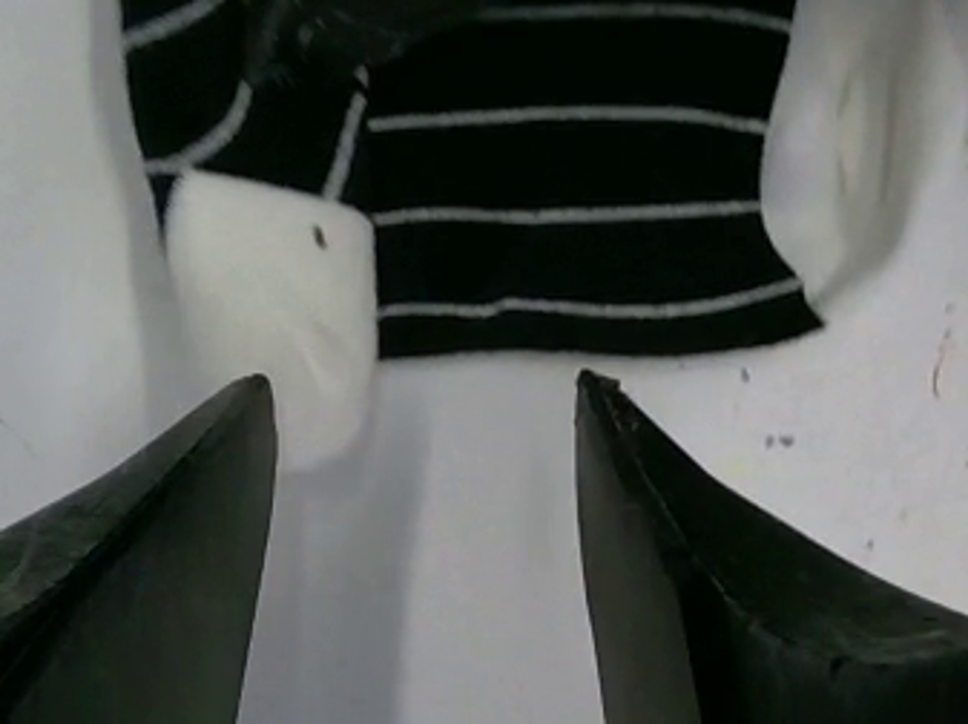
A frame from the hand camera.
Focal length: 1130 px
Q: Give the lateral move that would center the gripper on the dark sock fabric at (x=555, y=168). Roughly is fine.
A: 21 mm right
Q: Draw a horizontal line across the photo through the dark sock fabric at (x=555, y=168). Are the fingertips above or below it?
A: below
